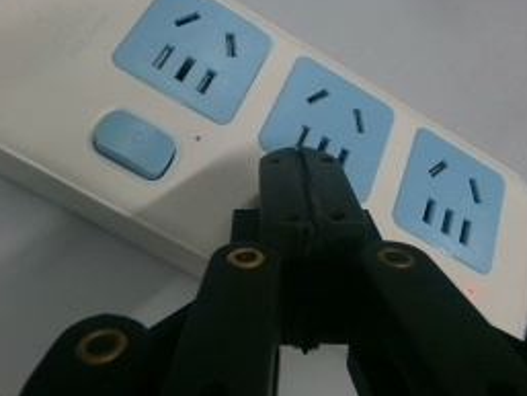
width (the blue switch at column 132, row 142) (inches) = 0.5
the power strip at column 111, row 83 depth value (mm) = 109
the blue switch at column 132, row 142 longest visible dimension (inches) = 0.7
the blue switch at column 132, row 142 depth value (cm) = 10.5
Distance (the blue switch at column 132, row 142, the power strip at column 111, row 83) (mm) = 17
